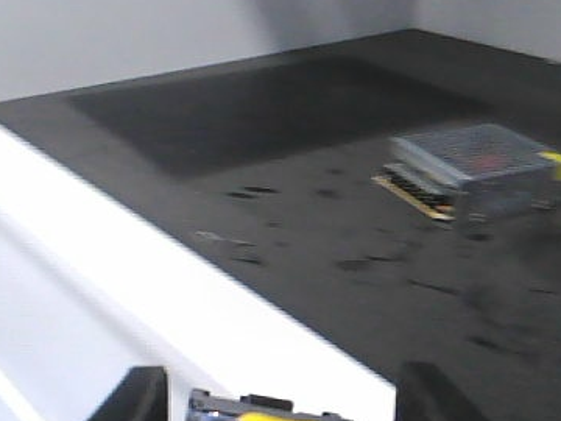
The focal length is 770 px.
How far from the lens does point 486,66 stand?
1054 mm

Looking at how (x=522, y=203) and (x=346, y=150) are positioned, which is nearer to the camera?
(x=522, y=203)

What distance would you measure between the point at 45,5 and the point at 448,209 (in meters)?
0.510

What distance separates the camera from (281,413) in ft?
0.404

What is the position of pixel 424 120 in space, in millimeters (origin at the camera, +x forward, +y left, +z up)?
(833, -155, 96)

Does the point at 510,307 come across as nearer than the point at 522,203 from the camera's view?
Yes

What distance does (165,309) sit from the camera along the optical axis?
44.2cm

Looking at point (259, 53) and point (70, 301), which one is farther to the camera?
point (259, 53)

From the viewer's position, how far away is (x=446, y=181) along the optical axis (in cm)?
59.8

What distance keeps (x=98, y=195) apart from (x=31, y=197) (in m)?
0.055

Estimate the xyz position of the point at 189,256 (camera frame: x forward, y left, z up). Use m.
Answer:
(0.492, 0.059, -0.030)

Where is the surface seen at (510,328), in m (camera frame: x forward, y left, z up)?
(0.474, -0.141, -0.073)

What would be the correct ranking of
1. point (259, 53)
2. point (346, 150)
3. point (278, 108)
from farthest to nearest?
1. point (259, 53)
2. point (278, 108)
3. point (346, 150)

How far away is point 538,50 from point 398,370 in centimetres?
80.2

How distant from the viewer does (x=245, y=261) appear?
537 mm

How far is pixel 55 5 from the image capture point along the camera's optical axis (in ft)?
2.803

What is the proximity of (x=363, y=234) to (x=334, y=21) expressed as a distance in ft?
2.111

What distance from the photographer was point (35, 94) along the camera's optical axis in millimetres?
870

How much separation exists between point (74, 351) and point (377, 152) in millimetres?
342

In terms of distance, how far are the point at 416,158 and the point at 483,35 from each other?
60.9 cm

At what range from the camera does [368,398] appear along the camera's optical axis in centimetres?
37.1

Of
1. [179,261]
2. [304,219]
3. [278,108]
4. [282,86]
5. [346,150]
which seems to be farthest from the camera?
[282,86]

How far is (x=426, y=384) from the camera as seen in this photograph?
10.9 cm
